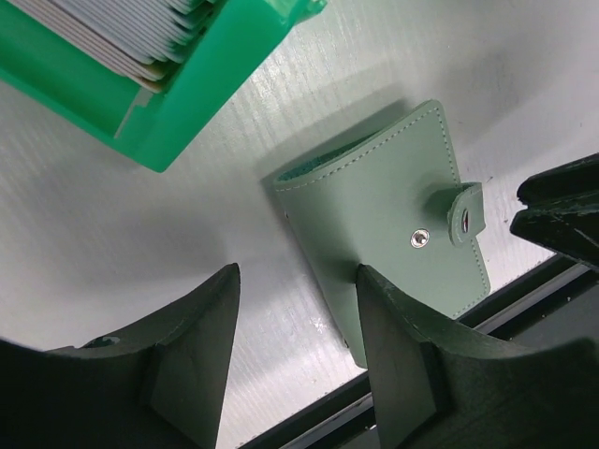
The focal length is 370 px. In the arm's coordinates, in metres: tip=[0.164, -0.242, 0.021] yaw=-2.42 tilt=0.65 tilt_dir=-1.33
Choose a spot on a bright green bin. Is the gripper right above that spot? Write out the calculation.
Bright green bin: at (40, 63)
Where the gripper would land: (281, 261)
Gap right in the picture: about -0.069 m
Gap up in the picture: about 0.074 m
Picture right, in the arm's axes = (cos(yaw), sin(yaw)) = (cos(-2.42), sin(-2.42)) = (-0.751, -0.661)
Picture up, in the arm's axes = (-sin(yaw), cos(yaw)) = (0.661, -0.751)
Move = gap right * picture right + gap up * picture up = -0.069 * (-0.751, -0.661) + 0.074 * (0.661, -0.751) = (0.101, -0.010) m
Target = tip + move = (0.164, -0.242) + (0.101, -0.010) = (0.265, -0.252) m
Distance to move = sqrt(0.101^2 + (-0.010)^2) = 0.101 m
Lined up (within 0.02 m)? 0.101 >= 0.02, so no
